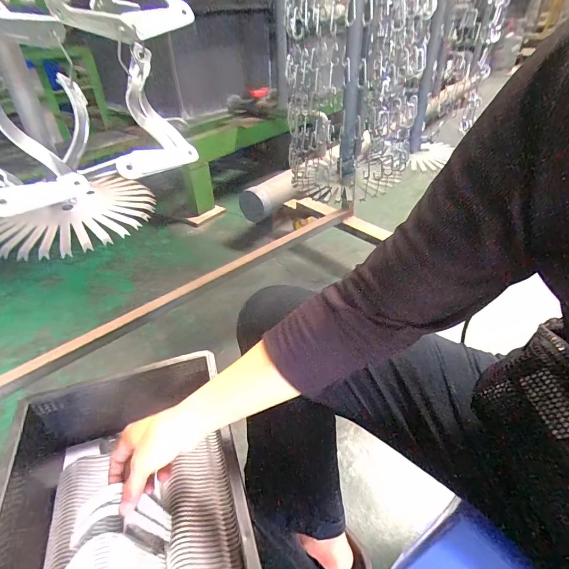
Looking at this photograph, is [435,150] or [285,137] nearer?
[435,150]

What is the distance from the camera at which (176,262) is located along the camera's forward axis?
125.5 cm

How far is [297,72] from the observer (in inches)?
21.86

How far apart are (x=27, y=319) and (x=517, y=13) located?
1317mm

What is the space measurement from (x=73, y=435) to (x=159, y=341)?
452mm

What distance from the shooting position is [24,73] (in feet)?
1.097

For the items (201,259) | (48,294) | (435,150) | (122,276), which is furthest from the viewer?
(201,259)

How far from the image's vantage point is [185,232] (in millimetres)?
1407

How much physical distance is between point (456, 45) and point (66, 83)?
62.3 cm

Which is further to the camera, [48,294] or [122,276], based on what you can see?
[122,276]

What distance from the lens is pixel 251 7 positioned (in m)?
1.412

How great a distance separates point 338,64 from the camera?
675 mm

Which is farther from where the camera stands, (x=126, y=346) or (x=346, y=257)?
(x=346, y=257)

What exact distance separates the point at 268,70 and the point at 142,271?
1.565m

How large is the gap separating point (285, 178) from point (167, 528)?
119.7 centimetres

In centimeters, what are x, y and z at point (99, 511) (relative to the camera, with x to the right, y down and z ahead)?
(-19.1, 23.4, 36.2)

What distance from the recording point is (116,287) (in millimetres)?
1105

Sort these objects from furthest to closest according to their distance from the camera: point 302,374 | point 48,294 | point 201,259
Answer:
1. point 201,259
2. point 48,294
3. point 302,374

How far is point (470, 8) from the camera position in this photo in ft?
1.859

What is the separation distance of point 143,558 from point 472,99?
89.4 cm

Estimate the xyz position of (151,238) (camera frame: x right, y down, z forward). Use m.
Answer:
(-0.501, -0.174, 1.329)

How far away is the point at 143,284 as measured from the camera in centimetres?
115.5

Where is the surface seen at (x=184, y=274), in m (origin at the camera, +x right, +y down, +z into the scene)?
(-0.346, -0.034, 1.222)
